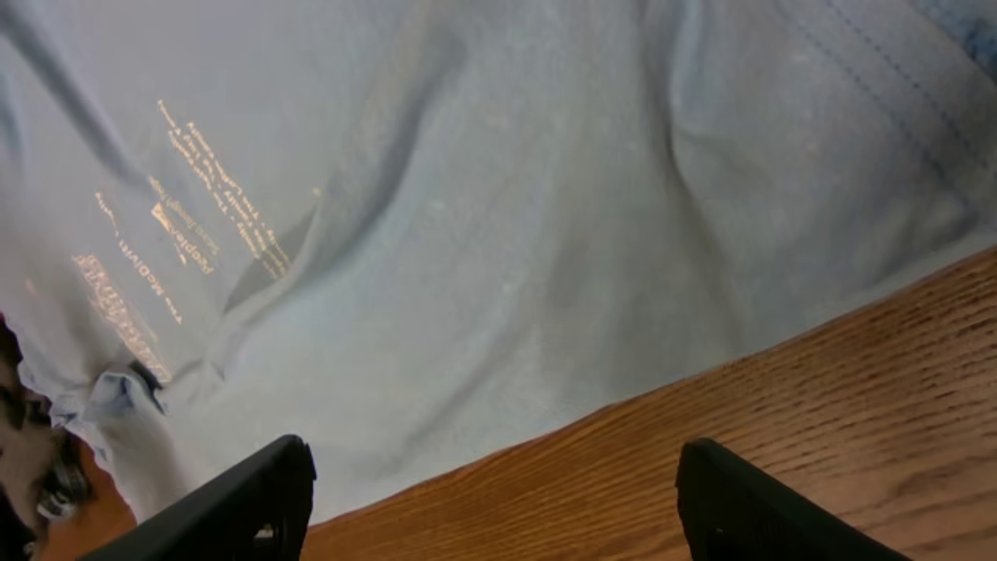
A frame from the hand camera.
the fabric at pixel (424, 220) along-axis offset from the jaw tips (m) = 0.114
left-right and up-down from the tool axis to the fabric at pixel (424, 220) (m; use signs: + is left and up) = 0.027, 0.011
